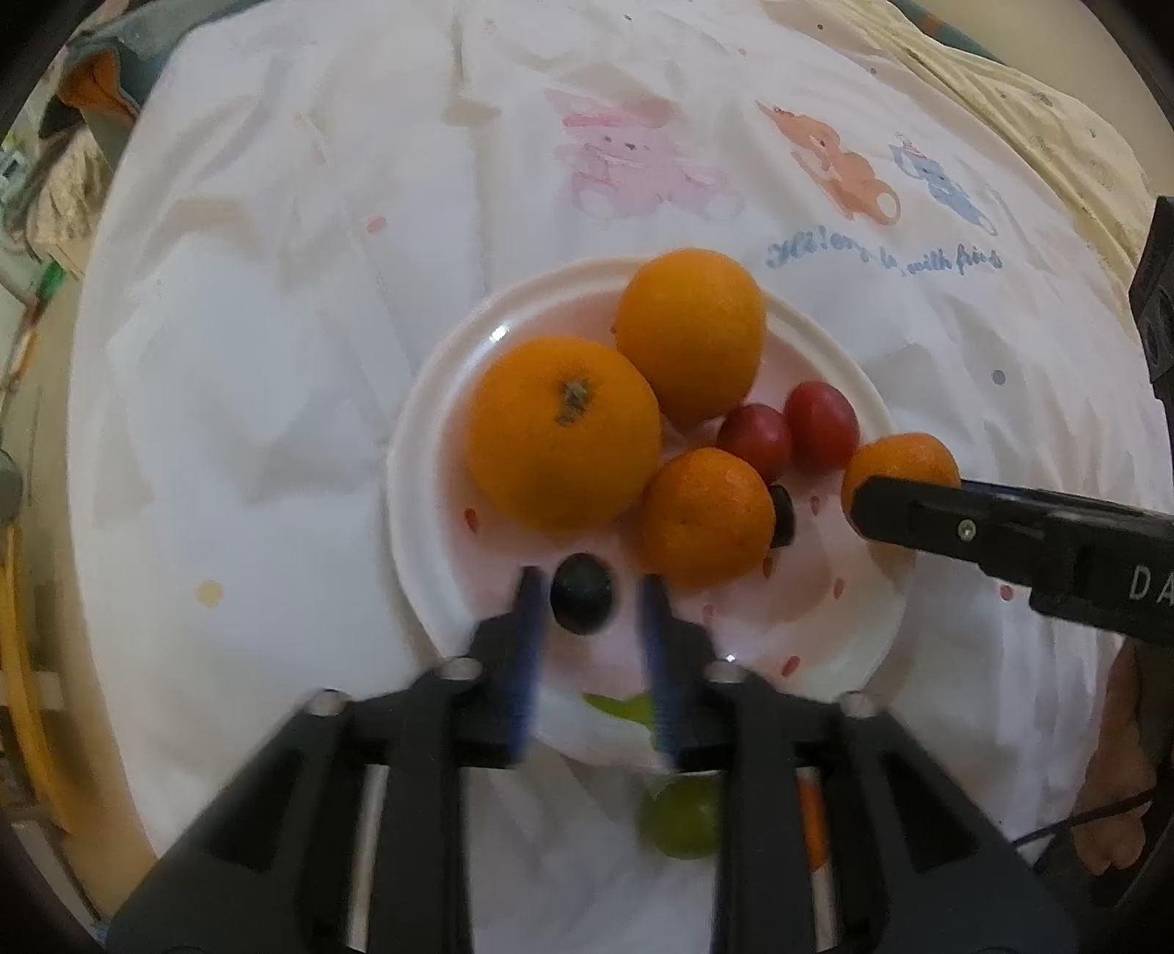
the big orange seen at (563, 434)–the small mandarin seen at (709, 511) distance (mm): 50
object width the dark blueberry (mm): 19
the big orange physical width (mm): 60
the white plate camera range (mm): 140
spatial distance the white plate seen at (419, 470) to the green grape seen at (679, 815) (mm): 142
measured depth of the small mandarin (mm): 133
